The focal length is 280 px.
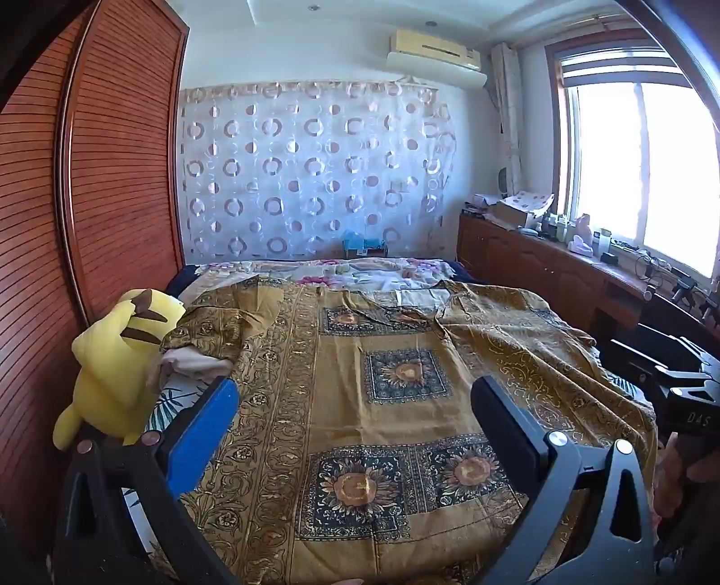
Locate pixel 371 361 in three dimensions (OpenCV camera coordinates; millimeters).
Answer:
(23, 69, 328)

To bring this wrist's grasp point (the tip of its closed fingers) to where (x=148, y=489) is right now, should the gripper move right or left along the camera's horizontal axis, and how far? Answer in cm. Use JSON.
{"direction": "left", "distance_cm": 4.8}

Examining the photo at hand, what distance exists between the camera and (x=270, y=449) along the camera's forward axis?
211 millimetres

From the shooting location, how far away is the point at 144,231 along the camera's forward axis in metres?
0.78

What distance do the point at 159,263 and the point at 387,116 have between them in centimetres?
177.4

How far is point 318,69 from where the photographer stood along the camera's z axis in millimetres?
1484

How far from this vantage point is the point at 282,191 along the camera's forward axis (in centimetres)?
182.7

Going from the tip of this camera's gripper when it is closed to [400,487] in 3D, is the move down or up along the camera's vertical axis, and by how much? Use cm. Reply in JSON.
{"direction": "down", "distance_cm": 10.5}

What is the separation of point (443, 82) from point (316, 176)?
1305mm

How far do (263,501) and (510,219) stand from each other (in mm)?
1974

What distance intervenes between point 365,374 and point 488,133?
7.910ft

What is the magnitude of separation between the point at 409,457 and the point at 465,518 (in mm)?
73

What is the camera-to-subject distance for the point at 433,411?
0.829 feet

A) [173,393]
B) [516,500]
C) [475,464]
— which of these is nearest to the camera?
[516,500]

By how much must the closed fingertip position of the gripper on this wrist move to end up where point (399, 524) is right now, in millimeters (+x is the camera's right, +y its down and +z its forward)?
(33, 119, 17)

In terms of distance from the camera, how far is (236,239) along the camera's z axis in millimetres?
1905

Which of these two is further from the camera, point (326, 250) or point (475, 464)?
point (326, 250)

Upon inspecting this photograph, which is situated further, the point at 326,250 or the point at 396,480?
the point at 326,250

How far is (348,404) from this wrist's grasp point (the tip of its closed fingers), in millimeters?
147

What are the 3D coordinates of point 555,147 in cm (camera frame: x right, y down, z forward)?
(140.8, -108.1, 132.1)

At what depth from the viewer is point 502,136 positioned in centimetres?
170.7

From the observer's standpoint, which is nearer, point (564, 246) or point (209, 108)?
point (564, 246)

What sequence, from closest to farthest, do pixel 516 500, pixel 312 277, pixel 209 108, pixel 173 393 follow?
pixel 516 500 → pixel 173 393 → pixel 312 277 → pixel 209 108

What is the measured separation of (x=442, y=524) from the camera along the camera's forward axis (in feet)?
0.47

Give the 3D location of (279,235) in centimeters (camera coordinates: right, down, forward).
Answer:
(-53.2, -49.9, 195.0)

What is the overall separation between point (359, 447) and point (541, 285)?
156.7 centimetres

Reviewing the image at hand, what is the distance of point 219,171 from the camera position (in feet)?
5.51
